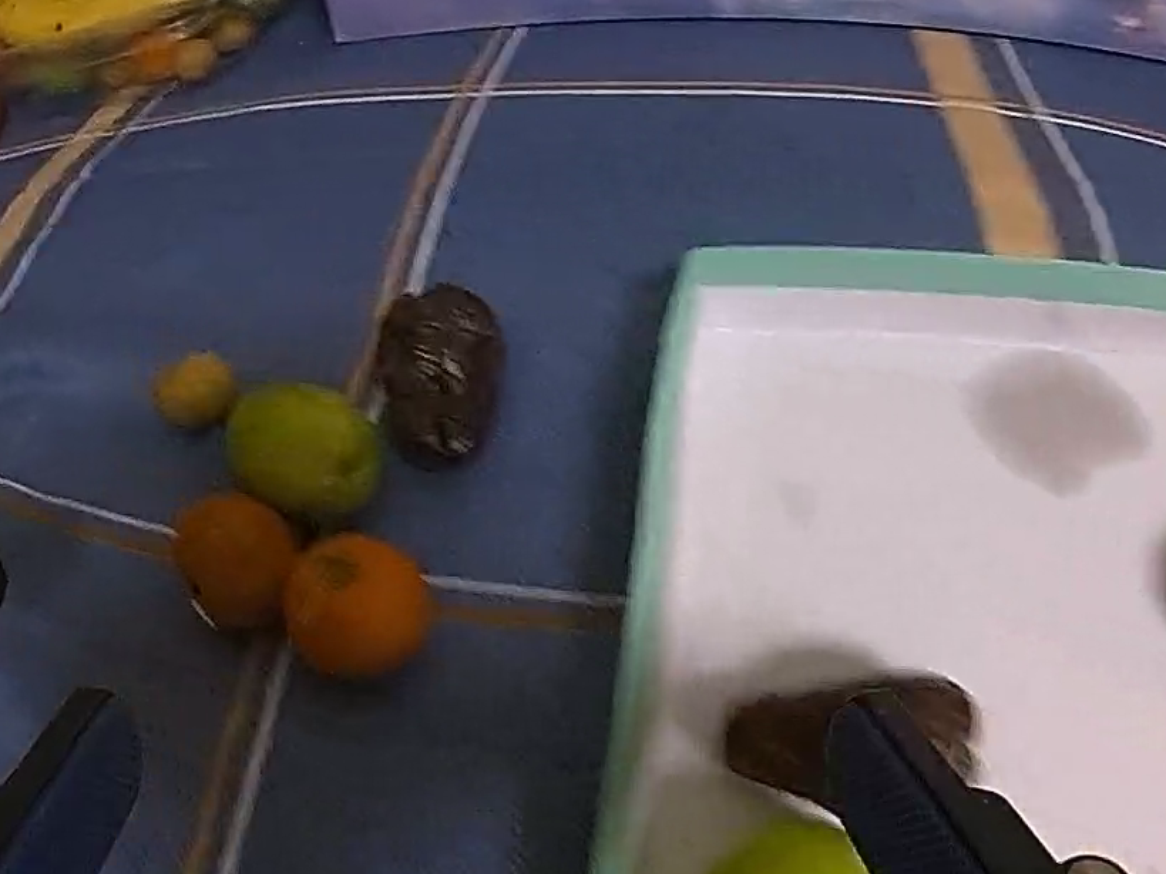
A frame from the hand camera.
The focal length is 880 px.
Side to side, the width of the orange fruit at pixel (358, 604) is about 35 millimeters.
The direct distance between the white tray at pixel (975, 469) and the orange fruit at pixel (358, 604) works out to 163 millimeters.
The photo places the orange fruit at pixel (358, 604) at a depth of 197 millimeters.
